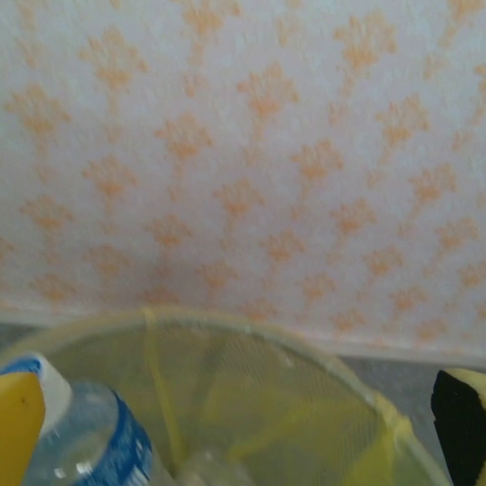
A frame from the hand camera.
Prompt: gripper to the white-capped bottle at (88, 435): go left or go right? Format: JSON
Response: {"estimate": "left"}

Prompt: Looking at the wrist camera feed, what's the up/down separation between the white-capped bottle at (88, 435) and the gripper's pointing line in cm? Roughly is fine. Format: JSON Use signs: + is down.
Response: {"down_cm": 9}

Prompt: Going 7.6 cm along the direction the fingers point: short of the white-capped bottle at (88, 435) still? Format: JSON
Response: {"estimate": false}

